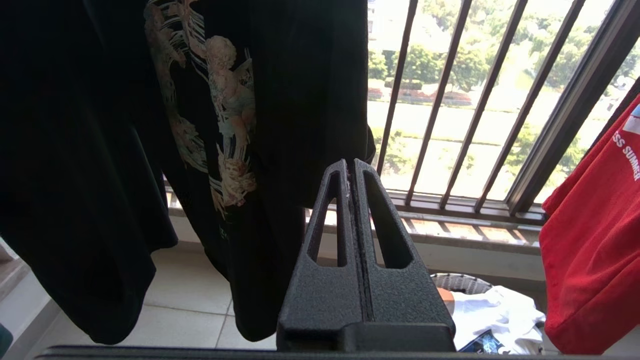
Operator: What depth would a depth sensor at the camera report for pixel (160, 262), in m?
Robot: About 1.35 m
